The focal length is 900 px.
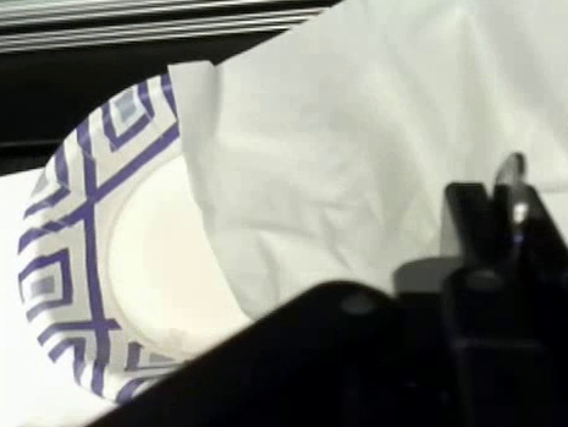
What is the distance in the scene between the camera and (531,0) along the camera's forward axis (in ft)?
1.028

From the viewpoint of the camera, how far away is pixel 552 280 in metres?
0.132

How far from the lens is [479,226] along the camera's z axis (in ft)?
0.487

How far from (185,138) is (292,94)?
0.160 ft

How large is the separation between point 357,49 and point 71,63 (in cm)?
16.9

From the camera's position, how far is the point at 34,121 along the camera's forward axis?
17.82 inches

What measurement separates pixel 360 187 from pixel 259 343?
0.246m

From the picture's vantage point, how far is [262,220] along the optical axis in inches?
13.54

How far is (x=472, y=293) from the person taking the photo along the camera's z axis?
125 millimetres

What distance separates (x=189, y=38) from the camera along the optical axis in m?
0.445

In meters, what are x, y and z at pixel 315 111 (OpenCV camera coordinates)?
(0.013, -0.042, 0.369)

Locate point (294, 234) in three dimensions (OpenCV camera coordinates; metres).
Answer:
(0.004, 0.008, 0.342)

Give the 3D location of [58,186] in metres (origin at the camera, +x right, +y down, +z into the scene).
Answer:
(-0.098, -0.012, 0.397)

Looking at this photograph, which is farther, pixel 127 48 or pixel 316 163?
pixel 127 48

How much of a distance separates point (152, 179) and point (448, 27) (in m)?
0.156

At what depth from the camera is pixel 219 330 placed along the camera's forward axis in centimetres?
38.5

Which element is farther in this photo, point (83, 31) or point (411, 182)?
point (83, 31)

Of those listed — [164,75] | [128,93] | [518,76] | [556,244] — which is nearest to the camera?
[556,244]

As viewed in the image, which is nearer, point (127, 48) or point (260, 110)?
point (260, 110)

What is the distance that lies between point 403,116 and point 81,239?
0.152 meters

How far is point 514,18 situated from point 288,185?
108mm

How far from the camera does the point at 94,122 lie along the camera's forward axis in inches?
15.80

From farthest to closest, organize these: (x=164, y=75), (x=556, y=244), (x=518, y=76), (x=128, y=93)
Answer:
1. (x=164, y=75)
2. (x=128, y=93)
3. (x=518, y=76)
4. (x=556, y=244)
